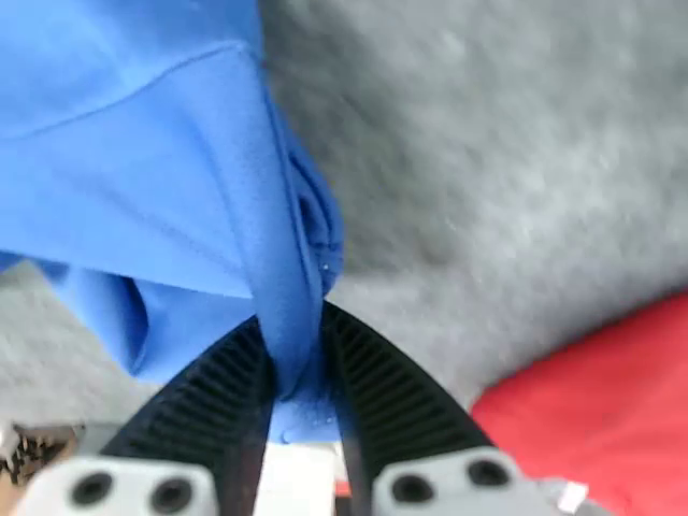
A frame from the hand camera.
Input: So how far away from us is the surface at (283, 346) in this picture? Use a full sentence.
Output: The range from the camera to the surface at (283, 346) is 114mm.
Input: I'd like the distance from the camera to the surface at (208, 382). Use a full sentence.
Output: From the viewpoint of this photo, the surface at (208, 382) is 100mm away.
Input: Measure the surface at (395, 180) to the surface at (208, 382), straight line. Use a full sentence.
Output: The segment joining the surface at (395, 180) and the surface at (208, 382) has a length of 84mm.
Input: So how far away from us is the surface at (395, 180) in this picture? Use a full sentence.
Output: The surface at (395, 180) is at a depth of 151mm.
